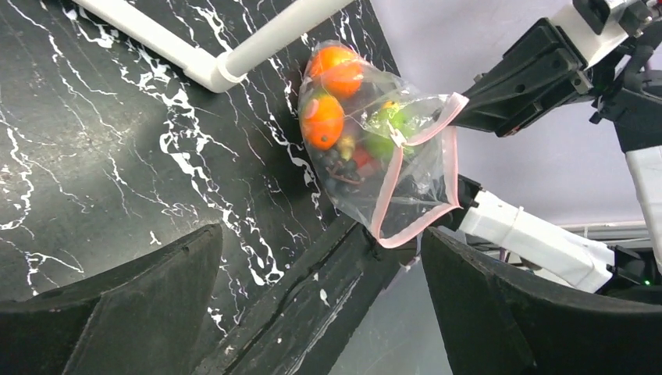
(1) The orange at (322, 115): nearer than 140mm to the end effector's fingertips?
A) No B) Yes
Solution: A)
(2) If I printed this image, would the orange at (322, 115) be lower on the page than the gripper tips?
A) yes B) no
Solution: B)
